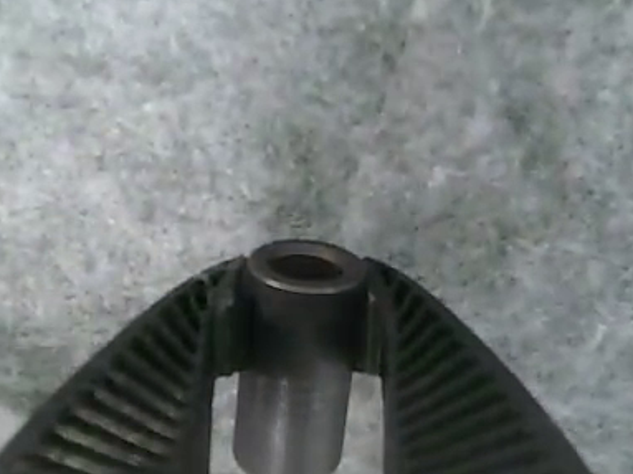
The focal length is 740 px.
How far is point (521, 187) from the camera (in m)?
0.133
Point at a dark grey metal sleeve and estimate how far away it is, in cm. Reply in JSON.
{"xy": [303, 286], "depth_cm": 11.1}
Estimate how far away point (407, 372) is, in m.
0.100
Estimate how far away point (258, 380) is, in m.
0.116
